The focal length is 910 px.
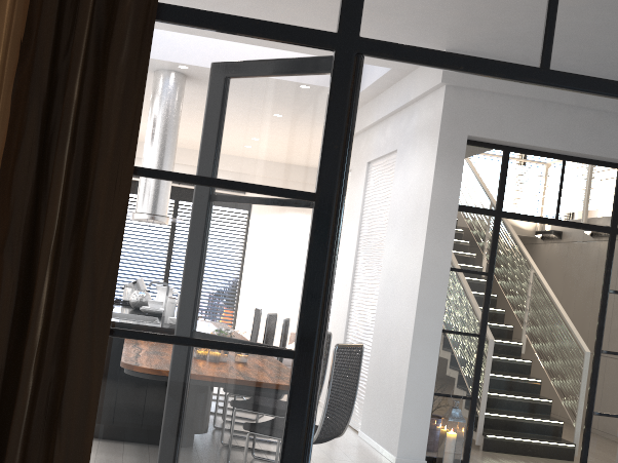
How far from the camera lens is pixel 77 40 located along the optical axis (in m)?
2.48

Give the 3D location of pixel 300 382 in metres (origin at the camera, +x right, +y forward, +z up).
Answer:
(-0.03, 2.92, -0.49)

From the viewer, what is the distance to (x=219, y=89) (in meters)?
2.91

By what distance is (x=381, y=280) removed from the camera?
8492 millimetres

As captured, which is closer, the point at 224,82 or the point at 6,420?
the point at 6,420

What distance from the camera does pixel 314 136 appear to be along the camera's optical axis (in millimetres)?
2966

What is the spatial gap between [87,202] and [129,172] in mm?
143

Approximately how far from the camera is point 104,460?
2806mm

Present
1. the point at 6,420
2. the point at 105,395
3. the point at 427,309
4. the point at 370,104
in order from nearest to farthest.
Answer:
the point at 6,420
the point at 105,395
the point at 427,309
the point at 370,104

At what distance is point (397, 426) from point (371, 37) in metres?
4.91

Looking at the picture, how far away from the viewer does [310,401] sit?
2918mm

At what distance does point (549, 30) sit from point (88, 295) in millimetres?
1772

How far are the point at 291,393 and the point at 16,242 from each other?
39.4 inches

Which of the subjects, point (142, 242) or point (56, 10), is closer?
point (56, 10)

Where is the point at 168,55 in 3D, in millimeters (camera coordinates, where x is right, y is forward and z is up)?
(-445, 2886, 556)

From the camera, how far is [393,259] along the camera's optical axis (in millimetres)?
8196

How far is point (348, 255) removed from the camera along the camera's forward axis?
9949 millimetres

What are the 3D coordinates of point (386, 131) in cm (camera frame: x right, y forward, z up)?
(76, 910, 98)

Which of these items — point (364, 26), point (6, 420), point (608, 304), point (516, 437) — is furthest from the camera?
point (516, 437)

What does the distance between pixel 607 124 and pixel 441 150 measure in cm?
143

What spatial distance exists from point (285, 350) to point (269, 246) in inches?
13.3

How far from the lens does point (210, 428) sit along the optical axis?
9.42ft

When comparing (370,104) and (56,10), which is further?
(370,104)
